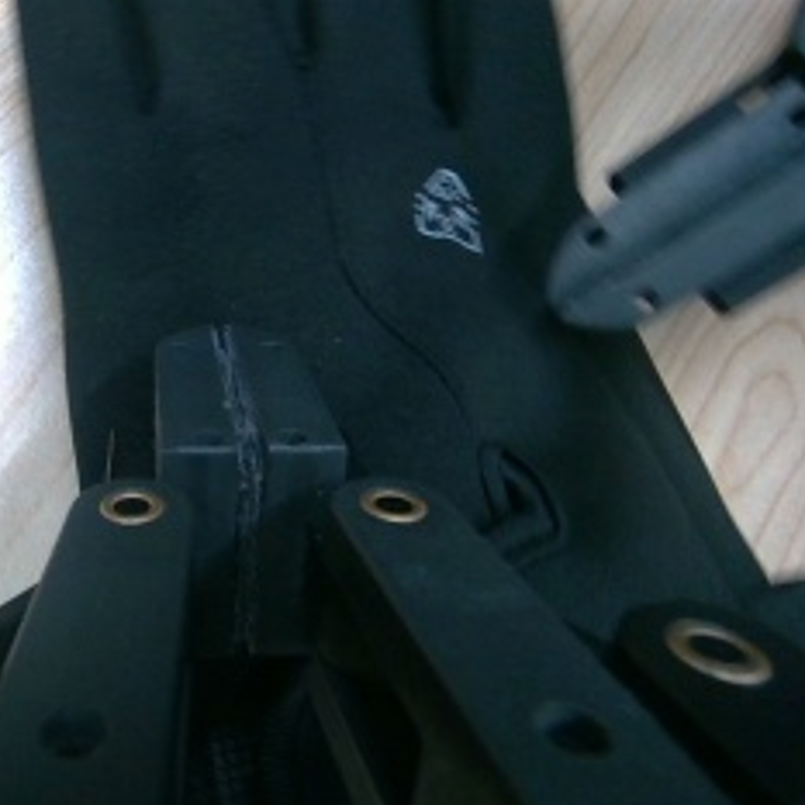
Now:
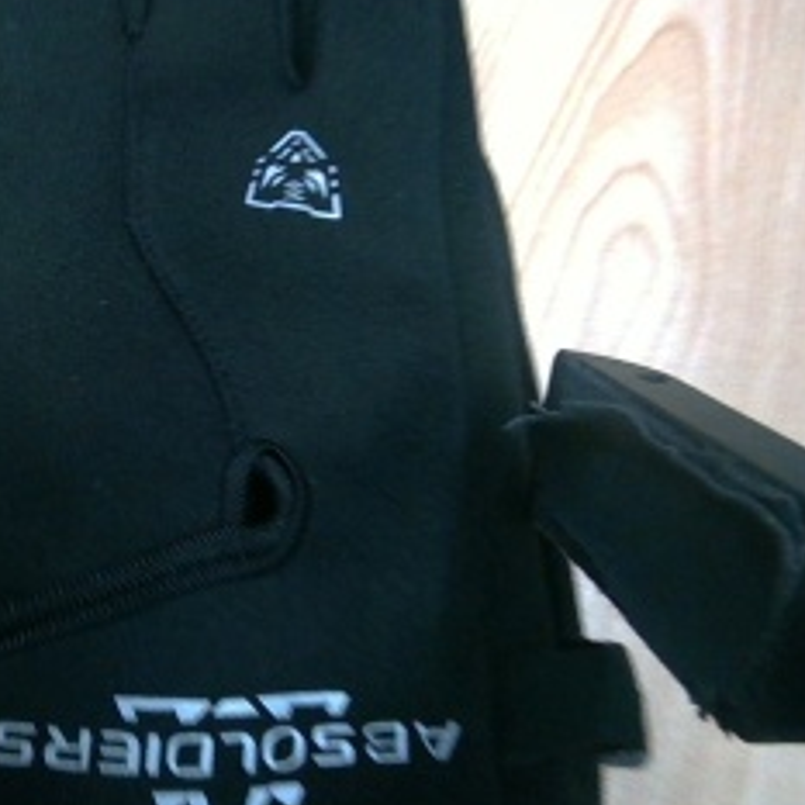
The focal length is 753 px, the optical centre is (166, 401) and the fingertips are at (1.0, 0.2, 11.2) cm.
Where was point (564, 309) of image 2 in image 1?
[710, 427]
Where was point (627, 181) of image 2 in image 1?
[778, 330]
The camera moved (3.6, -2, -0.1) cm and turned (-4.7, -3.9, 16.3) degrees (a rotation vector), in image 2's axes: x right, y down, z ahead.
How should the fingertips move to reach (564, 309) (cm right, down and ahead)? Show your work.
Same point in image 1: (710, 427)
Lens distortion: small
With the camera's turn undone = (710, 427) rotated by (4.7, 3.9, -16.3) degrees = (772, 195)
Parallax in x = 772 - 564 = 208 px
Pixels from centre = 772 - 166 = 606 px
Depth = (focal length * move right - pixels from centre * move ahead) / parallax = (753 * 3.6 - 606 * (-0.1)) / 208 = (2710.8 - (-60.6)) / 208 = 2771.4 / 208 = 13.3 cm
Right of the camera = (x - centre x) * depth / focal length = (564 - 166) * 13.3 / 753 = 7.0 cm
Down from the camera = (y - centre y) * depth / focal length = (309 - 401) * 13.3 / 753 = -1.6 cm
Offset = (right, down, depth) - fingertips = (7.0, -1.6, 13.3) - (1.0, 0.2, 11.2) = (6.0, -1.8, 2.1) cm
Would closing now pinch that exact spot? no
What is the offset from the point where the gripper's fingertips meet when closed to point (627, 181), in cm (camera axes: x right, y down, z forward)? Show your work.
Same point in image 1: (778, 330)
Lens distortion: small
With the camera's turn undone = (778, 330) rotated by (4.7, 3.9, -16.3) degrees = (824, 70)
Parallax in x = 824 - 627 = 197 px
Pixels from centre = 824 - 166 = 658 px
Depth = (focal length * move right - pixels from centre * move ahead) / parallax = (753 * 3.6 - 658 * (-0.1)) / 197 = (2710.8 - (-65.8)) / 197 = 2776.6 / 197 = 14.1 cm
Right of the camera = (x - centre x) * depth / focal length = (627 - 166) * 14.1 / 753 = 8.6 cm
Down from the camera = (y - centre y) * depth / focal length = (181 - 401) * 14.1 / 753 = -4.1 cm
Offset = (right, down, depth) - fingertips = (8.6, -4.1, 14.1) - (1.0, 0.2, 11.2) = (7.6, -4.3, 2.9) cm
Would closing now pinch that exact spot? no
